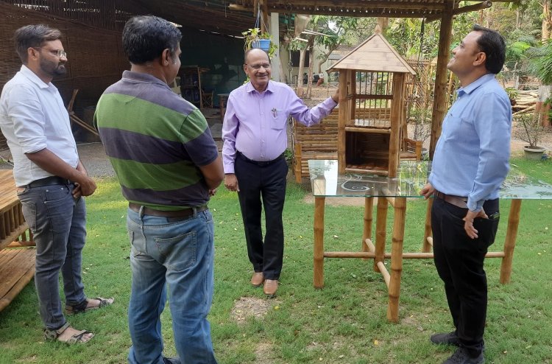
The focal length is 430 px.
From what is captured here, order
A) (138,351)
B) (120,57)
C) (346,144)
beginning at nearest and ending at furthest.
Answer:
(138,351) → (346,144) → (120,57)

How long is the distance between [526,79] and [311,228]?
17562 mm

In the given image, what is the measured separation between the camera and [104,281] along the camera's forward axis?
3637 millimetres

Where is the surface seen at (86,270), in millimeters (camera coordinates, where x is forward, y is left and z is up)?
(3824, 1678, -785)

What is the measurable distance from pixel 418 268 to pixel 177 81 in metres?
10.5

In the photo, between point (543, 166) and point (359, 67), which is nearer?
point (359, 67)

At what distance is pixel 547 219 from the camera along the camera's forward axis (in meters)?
5.13

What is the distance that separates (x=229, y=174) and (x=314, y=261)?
38.8 inches

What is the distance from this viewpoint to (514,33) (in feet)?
64.5

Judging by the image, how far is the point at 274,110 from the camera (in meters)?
3.31

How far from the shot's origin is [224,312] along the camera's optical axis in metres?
3.20

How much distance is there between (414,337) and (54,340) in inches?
93.4

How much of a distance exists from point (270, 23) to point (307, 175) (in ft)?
7.90

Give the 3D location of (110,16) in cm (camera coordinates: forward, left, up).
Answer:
(1038, 399, 397)

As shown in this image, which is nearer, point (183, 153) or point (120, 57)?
point (183, 153)

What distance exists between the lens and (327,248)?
14.4 feet

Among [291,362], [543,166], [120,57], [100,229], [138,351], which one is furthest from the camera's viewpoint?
[120,57]

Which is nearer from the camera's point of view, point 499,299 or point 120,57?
point 499,299

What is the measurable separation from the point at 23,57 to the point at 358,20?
22776 mm

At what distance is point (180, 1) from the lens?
9.08m

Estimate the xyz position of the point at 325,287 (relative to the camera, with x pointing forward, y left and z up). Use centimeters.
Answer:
(356, -41, -86)

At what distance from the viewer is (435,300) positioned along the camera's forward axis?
132 inches

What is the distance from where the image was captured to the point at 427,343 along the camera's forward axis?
2803 mm
